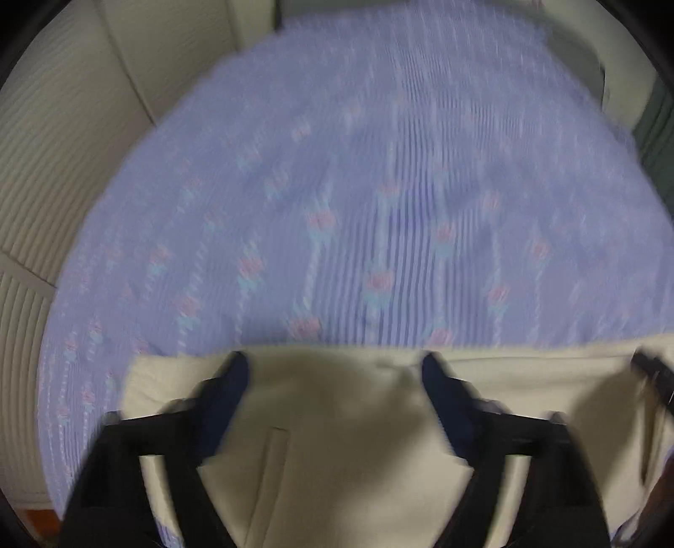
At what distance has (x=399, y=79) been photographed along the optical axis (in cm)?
31.2

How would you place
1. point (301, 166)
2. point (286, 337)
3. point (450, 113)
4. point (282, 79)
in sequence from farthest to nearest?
1. point (282, 79)
2. point (450, 113)
3. point (301, 166)
4. point (286, 337)

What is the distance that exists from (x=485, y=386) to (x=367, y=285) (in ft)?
0.353

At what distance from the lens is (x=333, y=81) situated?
31.6 centimetres

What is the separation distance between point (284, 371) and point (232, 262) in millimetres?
98

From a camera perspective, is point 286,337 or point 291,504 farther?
point 286,337

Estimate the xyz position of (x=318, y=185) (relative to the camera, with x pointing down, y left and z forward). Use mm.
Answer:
(-90, 14, 218)

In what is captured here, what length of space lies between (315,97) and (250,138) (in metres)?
0.120

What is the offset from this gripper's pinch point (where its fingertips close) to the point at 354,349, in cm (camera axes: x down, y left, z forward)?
(0.3, -1.2, 2.4)

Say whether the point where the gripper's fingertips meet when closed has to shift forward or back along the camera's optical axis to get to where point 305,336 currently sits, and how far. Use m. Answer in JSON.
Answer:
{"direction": "forward", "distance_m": 0.040}

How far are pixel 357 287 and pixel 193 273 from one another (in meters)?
0.135

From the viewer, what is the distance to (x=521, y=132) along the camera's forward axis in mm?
250

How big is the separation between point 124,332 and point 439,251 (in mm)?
287

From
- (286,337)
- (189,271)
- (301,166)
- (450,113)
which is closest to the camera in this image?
(286,337)

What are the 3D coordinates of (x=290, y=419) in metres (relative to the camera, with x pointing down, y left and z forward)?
(0.078, 0.026, 0.138)

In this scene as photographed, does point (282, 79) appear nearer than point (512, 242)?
No

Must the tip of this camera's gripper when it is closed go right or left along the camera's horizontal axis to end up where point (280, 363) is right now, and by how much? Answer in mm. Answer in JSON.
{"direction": "left", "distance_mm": 33}

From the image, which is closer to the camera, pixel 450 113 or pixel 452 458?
pixel 452 458

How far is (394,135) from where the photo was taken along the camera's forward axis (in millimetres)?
242

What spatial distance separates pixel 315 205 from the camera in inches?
8.25

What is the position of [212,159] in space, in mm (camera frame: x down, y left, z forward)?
(-147, 141, 252)

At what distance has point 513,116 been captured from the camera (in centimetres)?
26.8

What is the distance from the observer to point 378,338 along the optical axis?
0.546 feet

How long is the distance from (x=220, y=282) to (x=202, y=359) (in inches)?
2.57

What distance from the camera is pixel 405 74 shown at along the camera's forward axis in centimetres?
32.3

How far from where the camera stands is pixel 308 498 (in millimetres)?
115

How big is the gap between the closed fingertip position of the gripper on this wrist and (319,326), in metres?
0.044
